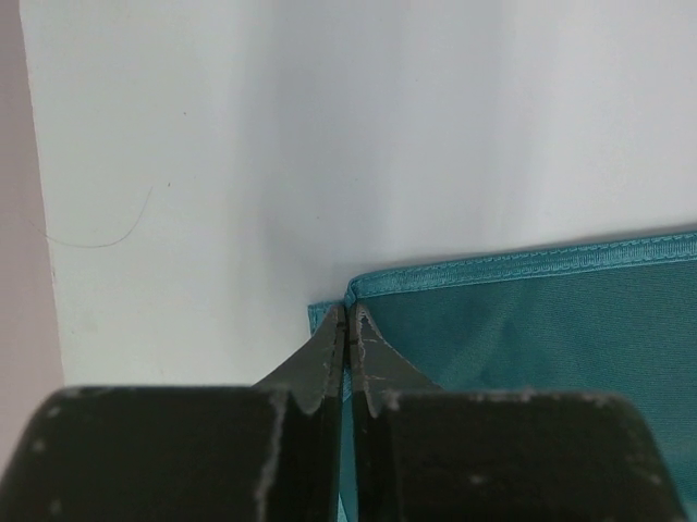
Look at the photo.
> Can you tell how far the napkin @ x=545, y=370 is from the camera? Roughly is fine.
15 centimetres
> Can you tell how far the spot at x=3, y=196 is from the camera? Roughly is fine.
18 centimetres
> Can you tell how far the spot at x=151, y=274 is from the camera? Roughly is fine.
17 centimetres
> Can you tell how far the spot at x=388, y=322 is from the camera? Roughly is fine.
15 centimetres
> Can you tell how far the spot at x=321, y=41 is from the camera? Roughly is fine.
13 centimetres
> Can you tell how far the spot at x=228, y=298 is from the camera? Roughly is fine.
17 centimetres
